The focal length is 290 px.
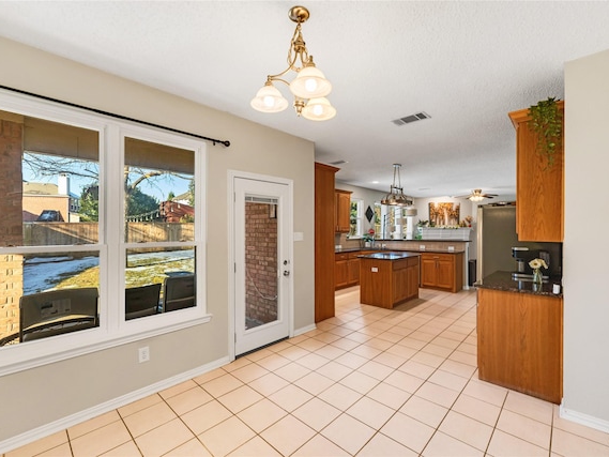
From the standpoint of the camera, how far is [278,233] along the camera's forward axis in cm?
369

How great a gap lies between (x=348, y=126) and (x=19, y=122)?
2963mm

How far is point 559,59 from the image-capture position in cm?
207

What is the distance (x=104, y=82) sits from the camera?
2370 mm

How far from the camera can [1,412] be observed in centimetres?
193

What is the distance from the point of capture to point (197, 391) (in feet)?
8.55

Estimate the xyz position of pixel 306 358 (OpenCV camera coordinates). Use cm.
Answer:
(3, 143, 322)

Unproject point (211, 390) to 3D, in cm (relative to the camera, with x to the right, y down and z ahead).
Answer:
(-82, 144, 261)

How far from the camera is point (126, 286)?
2515 millimetres

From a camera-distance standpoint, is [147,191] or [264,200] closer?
[147,191]

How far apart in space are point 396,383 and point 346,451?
99 centimetres

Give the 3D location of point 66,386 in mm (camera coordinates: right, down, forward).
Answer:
(-1719, 1149, 2162)

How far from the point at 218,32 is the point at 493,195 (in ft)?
34.8

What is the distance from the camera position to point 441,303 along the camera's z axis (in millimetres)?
5465

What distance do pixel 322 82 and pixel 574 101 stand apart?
201cm

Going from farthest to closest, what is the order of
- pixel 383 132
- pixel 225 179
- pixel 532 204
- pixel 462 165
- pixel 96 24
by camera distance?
pixel 462 165 → pixel 383 132 → pixel 225 179 → pixel 532 204 → pixel 96 24

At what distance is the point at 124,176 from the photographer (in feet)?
8.20

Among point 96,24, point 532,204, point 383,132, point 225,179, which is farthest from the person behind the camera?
point 383,132

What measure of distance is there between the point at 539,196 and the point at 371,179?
489cm

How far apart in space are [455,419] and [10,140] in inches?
146

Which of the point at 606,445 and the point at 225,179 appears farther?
the point at 225,179

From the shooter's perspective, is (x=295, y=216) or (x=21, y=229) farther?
(x=295, y=216)

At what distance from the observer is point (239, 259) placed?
3.26 m
